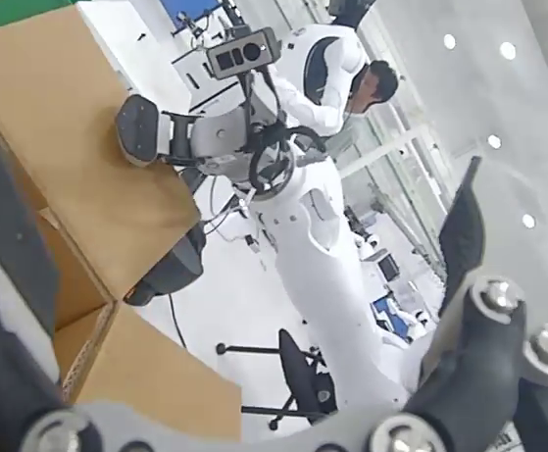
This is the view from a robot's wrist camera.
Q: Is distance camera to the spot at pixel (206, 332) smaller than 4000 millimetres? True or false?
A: True.
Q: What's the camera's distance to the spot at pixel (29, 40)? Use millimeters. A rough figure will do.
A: About 354 millimetres.
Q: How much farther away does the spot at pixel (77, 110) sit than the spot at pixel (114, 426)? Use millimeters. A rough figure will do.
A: About 317 millimetres.
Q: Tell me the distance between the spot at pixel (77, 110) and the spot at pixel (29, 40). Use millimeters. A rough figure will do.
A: About 71 millimetres.
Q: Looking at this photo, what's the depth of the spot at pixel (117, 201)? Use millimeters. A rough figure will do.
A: About 390 millimetres.
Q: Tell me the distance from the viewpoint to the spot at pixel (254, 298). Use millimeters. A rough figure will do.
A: About 3909 millimetres.
